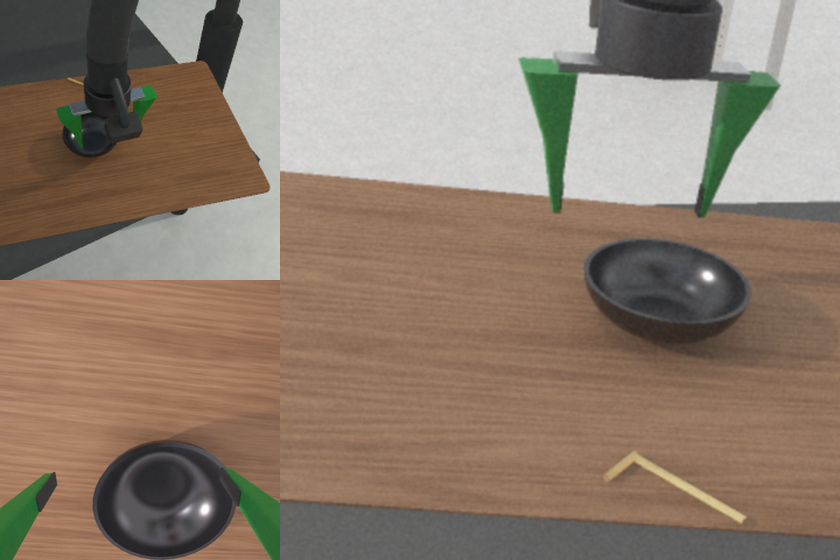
Please tell me the depth of the bowl located at (x=162, y=500) as seen from the camera. Use centimetres. 17.1 cm.
How far back from the lens is the spot at (x=260, y=308)? Use centimetres. 12.9 cm.
please estimate depth for the spot at (x=11, y=424)
Use centimetres. 15.1 cm.
As seen in the photo, which lies farther from the camera: the spot at (x=143, y=551) or the spot at (x=253, y=345)? The spot at (x=143, y=551).
What's the depth of the spot at (x=23, y=346) in this frame? Use centimetres. 13.3 cm.
